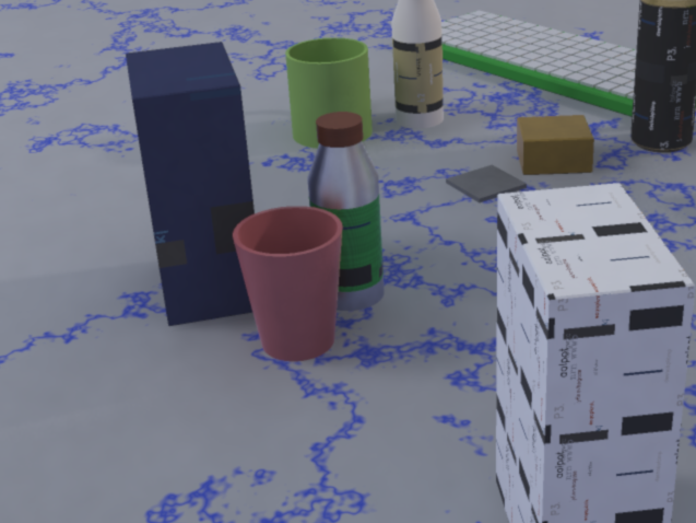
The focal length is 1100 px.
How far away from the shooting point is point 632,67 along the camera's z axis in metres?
1.09

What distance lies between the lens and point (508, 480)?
54.7 cm

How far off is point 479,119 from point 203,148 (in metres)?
0.41

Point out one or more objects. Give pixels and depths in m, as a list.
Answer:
- box (588,380): 0.440 m
- bottle (417,54): 0.994 m
- keyboard (554,60): 1.126 m
- mug (327,84): 0.968 m

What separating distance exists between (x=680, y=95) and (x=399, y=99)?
256 millimetres

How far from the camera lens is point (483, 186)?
90.0 cm

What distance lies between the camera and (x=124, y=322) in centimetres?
75.3

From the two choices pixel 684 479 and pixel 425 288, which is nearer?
pixel 684 479

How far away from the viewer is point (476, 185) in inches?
35.52

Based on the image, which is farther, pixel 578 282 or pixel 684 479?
pixel 684 479

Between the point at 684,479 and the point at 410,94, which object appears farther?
the point at 410,94

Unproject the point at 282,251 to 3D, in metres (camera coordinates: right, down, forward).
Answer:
(-0.043, -0.007, 0.717)

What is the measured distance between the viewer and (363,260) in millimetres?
732

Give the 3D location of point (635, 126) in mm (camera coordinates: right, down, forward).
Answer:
(251, -118, 952)

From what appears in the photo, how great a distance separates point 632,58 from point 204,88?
0.59 m

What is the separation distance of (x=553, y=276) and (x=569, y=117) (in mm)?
538

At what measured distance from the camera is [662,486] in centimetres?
47.0

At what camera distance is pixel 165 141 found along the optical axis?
0.68 m
